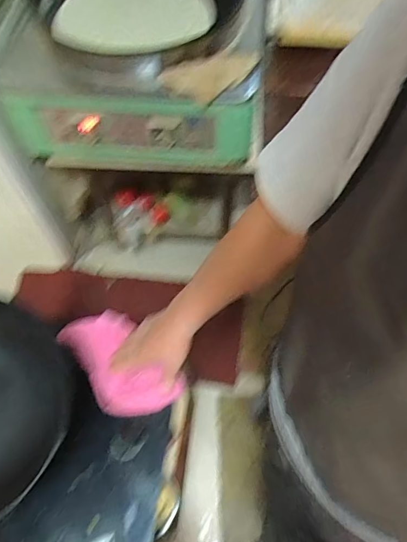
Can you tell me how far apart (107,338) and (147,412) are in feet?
0.519

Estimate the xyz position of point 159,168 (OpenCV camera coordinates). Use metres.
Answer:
(-0.123, -0.284, 1.132)

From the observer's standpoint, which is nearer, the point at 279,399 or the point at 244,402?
the point at 279,399

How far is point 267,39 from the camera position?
1034mm

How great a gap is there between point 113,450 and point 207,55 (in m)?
0.875

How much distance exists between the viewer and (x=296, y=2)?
1069mm

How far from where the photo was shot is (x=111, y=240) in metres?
1.661

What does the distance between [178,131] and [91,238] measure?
2.505 ft

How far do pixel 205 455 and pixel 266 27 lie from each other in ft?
4.208

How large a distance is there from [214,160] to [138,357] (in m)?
0.637

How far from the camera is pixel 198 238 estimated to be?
1583 mm

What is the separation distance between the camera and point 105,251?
5.458 ft

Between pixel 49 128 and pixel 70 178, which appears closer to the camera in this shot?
pixel 49 128

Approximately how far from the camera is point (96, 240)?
5.388 feet

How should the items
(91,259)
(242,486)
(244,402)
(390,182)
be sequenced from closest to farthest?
(390,182)
(242,486)
(244,402)
(91,259)

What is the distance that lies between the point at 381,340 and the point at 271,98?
1.097m

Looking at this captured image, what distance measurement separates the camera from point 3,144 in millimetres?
1135

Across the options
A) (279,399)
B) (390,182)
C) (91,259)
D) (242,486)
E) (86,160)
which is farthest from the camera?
(91,259)

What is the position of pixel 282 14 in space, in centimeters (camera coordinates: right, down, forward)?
(19.9, -64.6, 104.6)

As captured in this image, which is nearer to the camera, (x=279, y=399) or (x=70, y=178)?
(x=279, y=399)

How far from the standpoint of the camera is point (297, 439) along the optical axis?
39.6 cm

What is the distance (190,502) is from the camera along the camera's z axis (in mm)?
1259

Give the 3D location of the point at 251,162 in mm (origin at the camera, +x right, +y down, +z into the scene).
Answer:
(130, -293, 1100)
